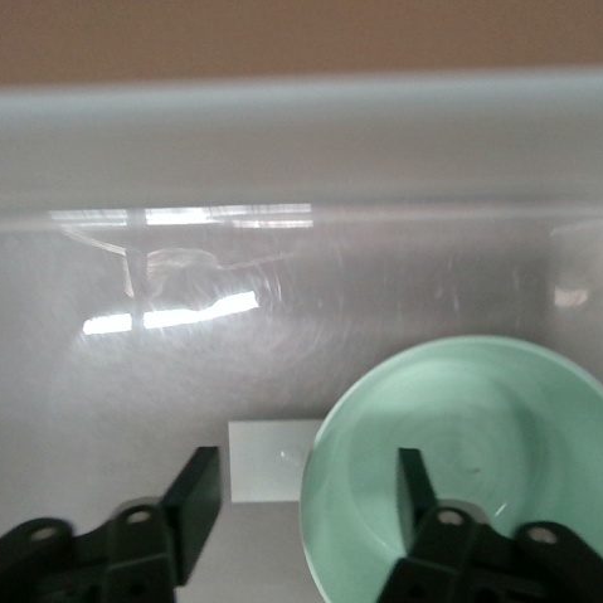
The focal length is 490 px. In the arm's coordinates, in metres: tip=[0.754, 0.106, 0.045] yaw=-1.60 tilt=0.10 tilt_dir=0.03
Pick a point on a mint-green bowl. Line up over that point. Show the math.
Mint-green bowl: at (497, 466)
Spot straight below the gripper: (310, 475)
Gap right in the picture ≈ 0.078 m
Gap up in the picture ≈ -0.008 m
Picture right, in the arm's axes = (cos(yaw), sin(yaw)) = (cos(-1.60), sin(-1.60)) = (-0.029, -1.000)
Picture up, in the arm's axes = (-sin(yaw), cos(yaw)) = (1.000, -0.029)
Move = gap right * picture right + gap up * picture up = 0.078 * (-0.029, -1.000) + (-0.008) * (1.000, -0.029) = (-0.010, -0.078) m
Target = tip + move = (0.754, 0.106) + (-0.010, -0.078) = (0.744, 0.028) m
Distance to move = sqrt((-0.010)^2 + (-0.078)^2) = 0.079 m
Already lined up (within 0.02 m)? 0.079 >= 0.02, so no
